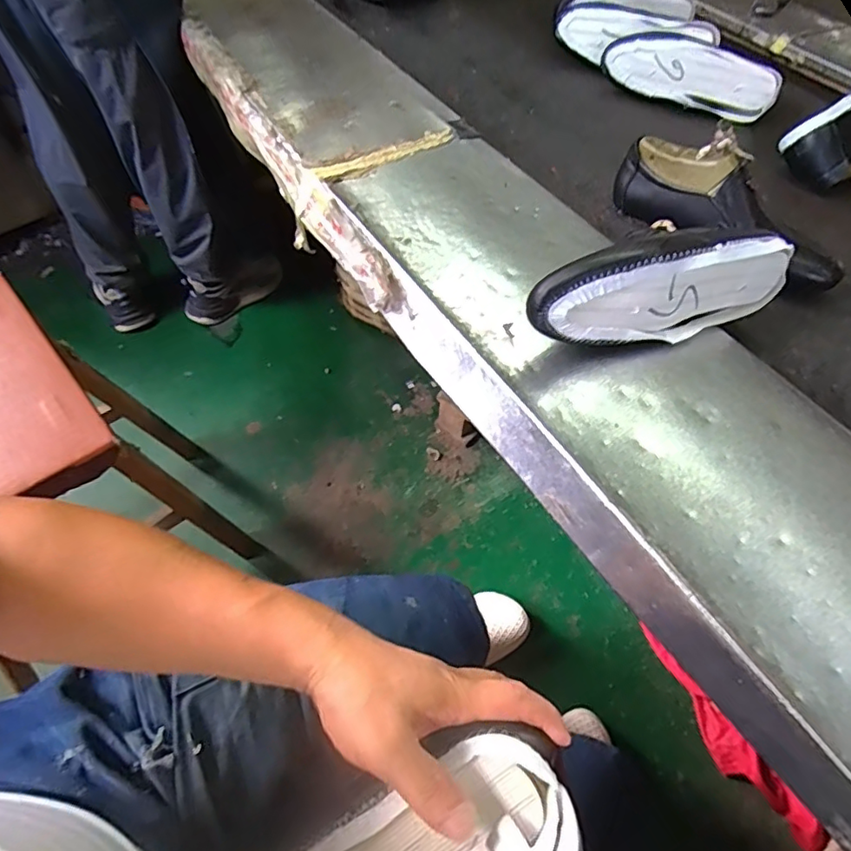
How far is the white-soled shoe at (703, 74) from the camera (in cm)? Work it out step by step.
Edge pixels: (606, 49), (778, 99)
Physical size across the line of sight ≈ 28.3 cm
Size in pixels = sqrt((778 - 606)^2 + (99 - 49)^2) = 179 px
Focal length ≈ 550 px
Distance from the camera = focal length * physical size / size in pixels = 550 * 28.3 / 179 = 87.0 cm
